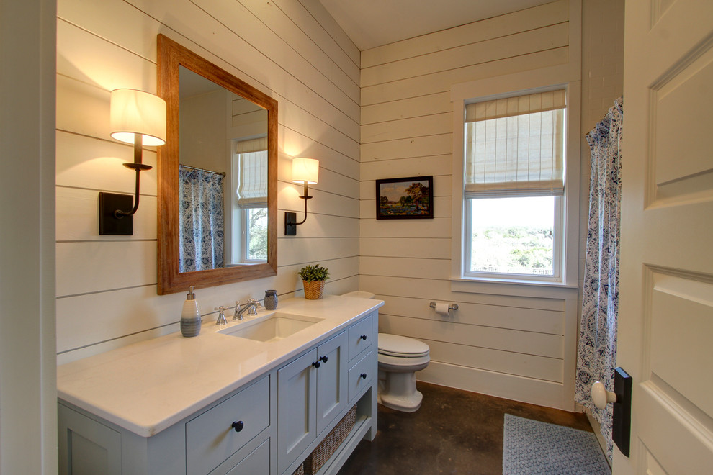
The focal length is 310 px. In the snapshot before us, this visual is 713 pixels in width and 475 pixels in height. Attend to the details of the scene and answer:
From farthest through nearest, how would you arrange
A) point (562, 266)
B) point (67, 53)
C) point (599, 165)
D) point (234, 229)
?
point (562, 266), point (599, 165), point (234, 229), point (67, 53)

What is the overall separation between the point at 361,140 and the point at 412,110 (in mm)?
534

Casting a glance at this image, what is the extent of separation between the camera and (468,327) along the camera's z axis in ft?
8.55

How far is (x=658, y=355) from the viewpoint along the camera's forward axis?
57 cm

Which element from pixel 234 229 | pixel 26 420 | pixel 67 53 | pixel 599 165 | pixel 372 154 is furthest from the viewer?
pixel 372 154

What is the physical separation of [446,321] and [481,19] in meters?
2.50

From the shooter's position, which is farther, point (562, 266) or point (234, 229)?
point (562, 266)

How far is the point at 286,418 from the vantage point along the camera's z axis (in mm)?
1168

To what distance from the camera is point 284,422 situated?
1159 mm

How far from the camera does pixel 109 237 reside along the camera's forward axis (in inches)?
43.5

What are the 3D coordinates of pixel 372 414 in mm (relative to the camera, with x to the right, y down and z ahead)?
(101, 1106, 1944)

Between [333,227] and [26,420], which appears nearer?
[26,420]

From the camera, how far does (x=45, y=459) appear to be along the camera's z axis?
0.43m

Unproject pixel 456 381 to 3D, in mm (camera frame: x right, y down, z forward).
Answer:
(845, 1224, 2635)

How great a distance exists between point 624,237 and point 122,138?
1.52 m

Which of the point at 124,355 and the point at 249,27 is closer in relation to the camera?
the point at 124,355

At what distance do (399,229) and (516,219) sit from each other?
0.96 m

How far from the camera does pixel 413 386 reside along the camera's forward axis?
2.39m

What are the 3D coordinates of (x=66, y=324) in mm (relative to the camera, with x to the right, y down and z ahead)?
(-924, 279, 991)

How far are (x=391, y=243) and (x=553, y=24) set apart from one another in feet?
6.83

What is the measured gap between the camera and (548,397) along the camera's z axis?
2.36 m

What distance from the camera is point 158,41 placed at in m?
1.24

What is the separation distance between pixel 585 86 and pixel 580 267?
4.31 ft
